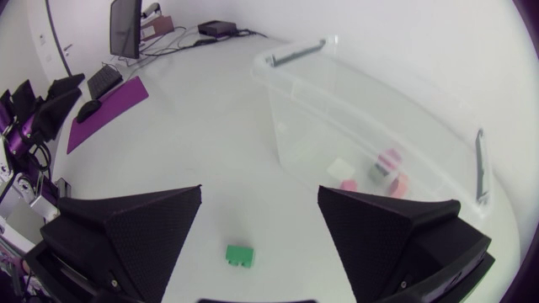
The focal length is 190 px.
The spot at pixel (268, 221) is 0.0 cm above the table.
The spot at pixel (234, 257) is 2.9 cm above the table.
